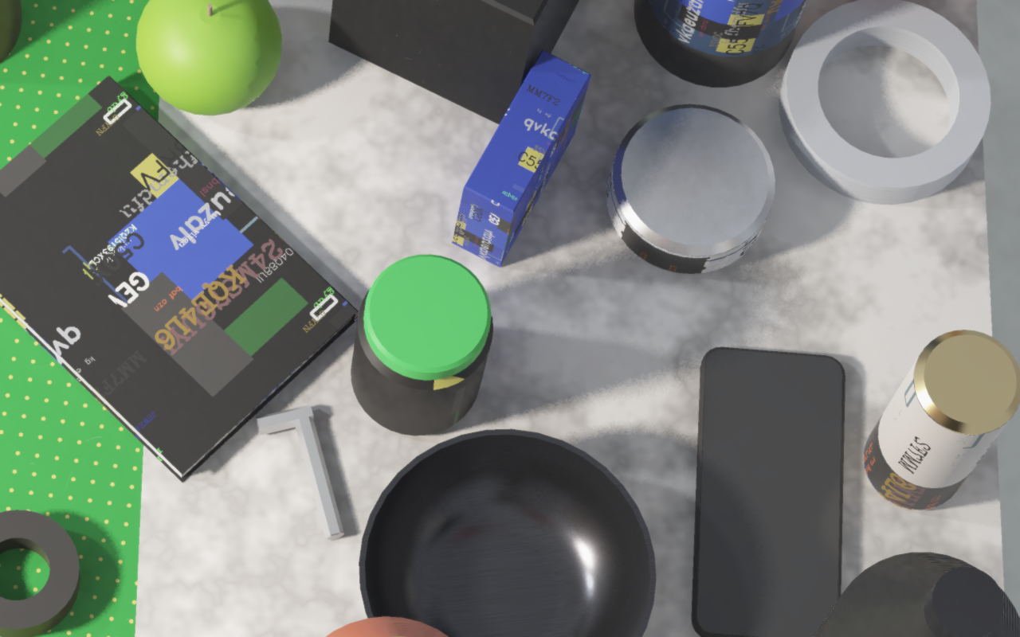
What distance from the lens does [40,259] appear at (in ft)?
5.59

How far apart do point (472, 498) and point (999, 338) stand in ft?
2.77

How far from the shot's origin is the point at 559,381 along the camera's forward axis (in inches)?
67.78

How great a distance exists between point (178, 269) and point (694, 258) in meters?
0.26

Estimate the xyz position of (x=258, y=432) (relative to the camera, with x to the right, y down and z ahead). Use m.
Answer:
(-0.127, 0.058, 1.697)

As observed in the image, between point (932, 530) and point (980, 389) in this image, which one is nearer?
point (980, 389)

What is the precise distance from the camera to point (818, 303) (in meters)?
1.75

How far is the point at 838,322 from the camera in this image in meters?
1.75

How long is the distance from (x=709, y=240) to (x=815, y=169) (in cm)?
8.5

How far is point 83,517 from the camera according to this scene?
65.91 inches

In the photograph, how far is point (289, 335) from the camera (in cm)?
170.1

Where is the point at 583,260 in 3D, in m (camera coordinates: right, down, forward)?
(0.038, -0.030, 1.746)

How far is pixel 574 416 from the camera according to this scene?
1.72 m

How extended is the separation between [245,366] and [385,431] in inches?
3.09

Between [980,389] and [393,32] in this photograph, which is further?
[393,32]

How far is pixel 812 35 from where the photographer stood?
177.6 centimetres

